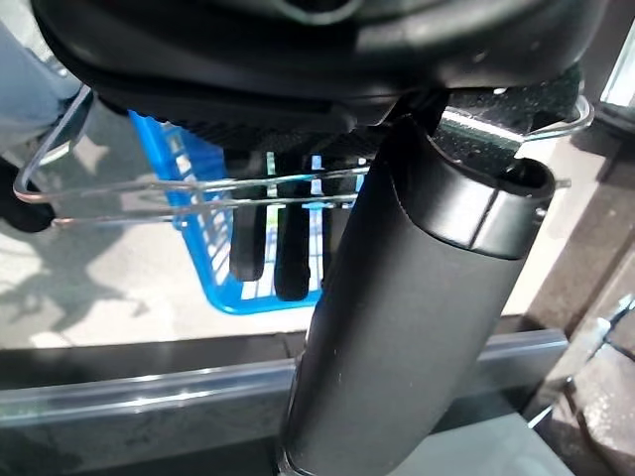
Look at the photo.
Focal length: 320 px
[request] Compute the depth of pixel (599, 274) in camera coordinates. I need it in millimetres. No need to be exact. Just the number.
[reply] 887
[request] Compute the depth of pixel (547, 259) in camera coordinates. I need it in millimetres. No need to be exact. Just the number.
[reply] 976
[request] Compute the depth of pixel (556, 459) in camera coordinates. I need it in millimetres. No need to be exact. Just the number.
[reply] 954
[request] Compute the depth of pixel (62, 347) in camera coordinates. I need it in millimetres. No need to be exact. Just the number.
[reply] 598
